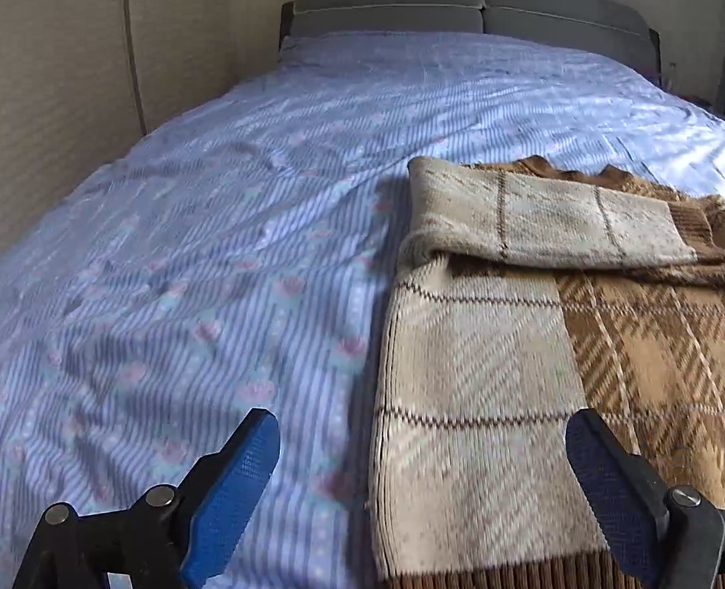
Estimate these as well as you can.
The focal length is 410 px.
Depth of the surface at column 260, row 7 from the viewer?
around 183 centimetres
Work out how far the surface at column 318, row 10 is from the camera's viewpoint.
around 160 centimetres
How far is the surface at column 260, row 7 from the surface at column 276, row 292?
around 227 centimetres
Guess how far the surface at column 724, row 269 is from the lens.
around 26 centimetres
If you measured straight from the surface at column 670, row 220 to the surface at column 318, row 10 with a ruler, what would you get?
around 188 centimetres
